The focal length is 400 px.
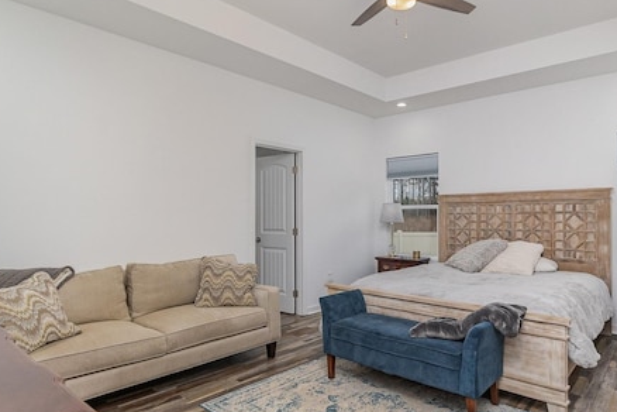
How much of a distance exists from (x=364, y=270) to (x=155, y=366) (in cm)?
356

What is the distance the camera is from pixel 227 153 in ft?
14.5

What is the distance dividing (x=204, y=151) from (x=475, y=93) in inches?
129

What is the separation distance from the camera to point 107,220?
3.65 meters

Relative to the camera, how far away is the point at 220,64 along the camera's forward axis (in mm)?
4269

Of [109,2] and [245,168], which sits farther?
[245,168]

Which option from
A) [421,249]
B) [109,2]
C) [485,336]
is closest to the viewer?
[485,336]

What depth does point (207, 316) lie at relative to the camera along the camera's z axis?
10.9 feet

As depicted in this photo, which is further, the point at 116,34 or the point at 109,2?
the point at 116,34

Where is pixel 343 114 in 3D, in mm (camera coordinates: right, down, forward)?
(525, -1297, 5712)

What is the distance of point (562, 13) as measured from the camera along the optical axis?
3.35 m

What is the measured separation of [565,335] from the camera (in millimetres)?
2281

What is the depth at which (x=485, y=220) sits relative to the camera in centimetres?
476

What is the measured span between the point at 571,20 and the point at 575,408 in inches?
131

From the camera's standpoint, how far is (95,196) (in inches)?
142

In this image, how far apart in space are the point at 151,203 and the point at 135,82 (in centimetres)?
109

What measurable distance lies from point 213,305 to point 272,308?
508 mm

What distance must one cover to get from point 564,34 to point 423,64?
154 centimetres

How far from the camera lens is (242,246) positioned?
177 inches

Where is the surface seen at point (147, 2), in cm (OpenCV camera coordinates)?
(-118, -153, 321)

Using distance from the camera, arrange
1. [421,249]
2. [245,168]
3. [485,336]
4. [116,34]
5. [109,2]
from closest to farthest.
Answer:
[485,336]
[109,2]
[116,34]
[245,168]
[421,249]

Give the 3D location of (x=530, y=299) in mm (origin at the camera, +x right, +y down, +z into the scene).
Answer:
(1565, 661, 2606)

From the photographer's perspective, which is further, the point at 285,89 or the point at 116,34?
the point at 285,89
